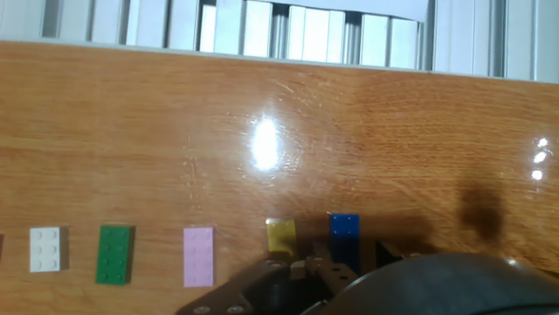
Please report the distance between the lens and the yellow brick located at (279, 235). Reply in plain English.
228 mm, roughly.
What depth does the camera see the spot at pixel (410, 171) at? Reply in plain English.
Maybe 236 mm.
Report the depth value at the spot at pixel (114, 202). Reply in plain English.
About 231 mm.
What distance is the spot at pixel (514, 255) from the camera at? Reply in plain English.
The depth is 234 mm.
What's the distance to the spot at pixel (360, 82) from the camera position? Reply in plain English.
Around 240 mm.
